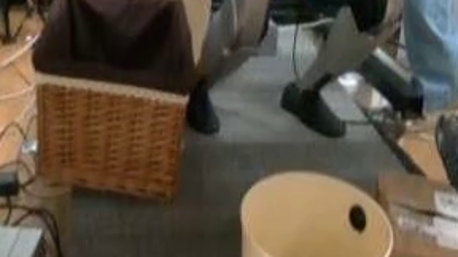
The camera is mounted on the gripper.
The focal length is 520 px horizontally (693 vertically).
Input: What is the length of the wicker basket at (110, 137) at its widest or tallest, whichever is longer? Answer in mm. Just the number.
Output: 292
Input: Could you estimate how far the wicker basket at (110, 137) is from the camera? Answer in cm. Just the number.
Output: 105.3
